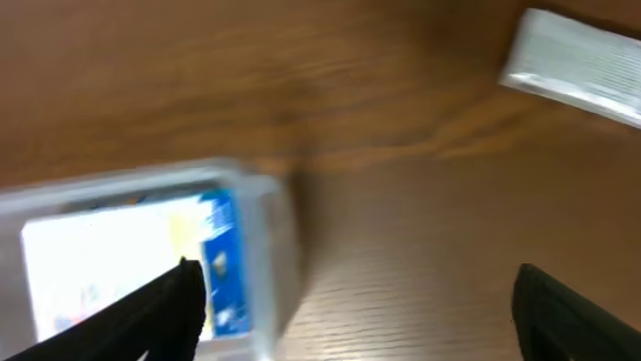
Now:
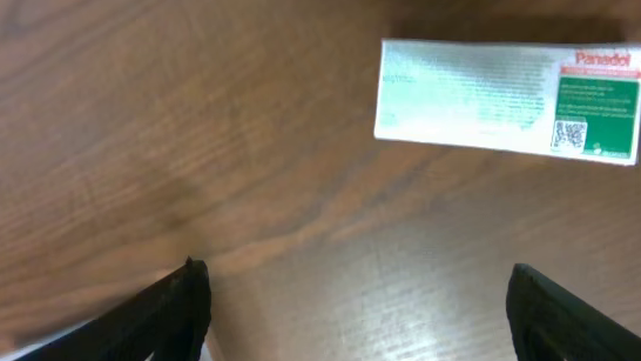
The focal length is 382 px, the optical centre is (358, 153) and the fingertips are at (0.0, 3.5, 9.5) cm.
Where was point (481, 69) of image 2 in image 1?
[603, 46]
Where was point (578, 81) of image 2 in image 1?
out of view
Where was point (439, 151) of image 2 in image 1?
[542, 105]
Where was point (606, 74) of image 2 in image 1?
out of view
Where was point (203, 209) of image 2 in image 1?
[320, 111]
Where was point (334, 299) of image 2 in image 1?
[428, 207]
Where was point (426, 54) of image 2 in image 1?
[566, 25]
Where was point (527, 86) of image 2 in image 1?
[632, 64]
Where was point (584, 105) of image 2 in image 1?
out of view
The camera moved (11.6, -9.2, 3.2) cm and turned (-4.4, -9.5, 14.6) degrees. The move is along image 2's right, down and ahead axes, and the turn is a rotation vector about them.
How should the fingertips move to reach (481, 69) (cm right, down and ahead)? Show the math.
Same point in image 1: (603, 46)
Lens distortion: small
Without the rotation = (603, 46) rotated by (4.4, 9.5, -14.6) degrees = (667, -80)
Parallax in x = 667 - 481 = 186 px
Pixels from centre = 667 - 358 = 309 px
Depth = (focal length * move right - pixels from centre * move ahead) / parallax = (382 * 11.6 - 309 * 3.2) / 186 = (4431.2 - 988.8) / 186 = 3442.4 / 186 = 18.5 cm
Right of the camera = (x - centre x) * depth / focal length = (481 - 358) * 18.5 / 382 = 6.0 cm
Down from the camera = (y - centre y) * depth / focal length = (69 - 153) * 18.5 / 382 = -4.1 cm
Offset = (right, down, depth) - fingertips = (6.0, -4.1, 18.5) - (0.0, 3.5, 9.5) = (6.0, -7.6, 9.0) cm
If I closed now, would that point be between the fingertips? no
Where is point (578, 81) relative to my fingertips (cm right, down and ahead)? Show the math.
Same point in image 1: out of view, so can't triangulate
Depth by eye ~ 16.9 cm
Right of the camera = (x - centre x) * depth / focal length = (578 - 358) * 16.9 / 382 = 9.7 cm
Down from the camera = (y - centre y) * depth / focal length = (81 - 153) * 16.9 / 382 = -3.2 cm
Offset = (right, down, depth) - fingertips = (9.7, -3.2, 16.9) - (0.0, 3.5, 9.5) = (9.7, -6.7, 7.4) cm
If I closed now, would that point be between the fingertips? no
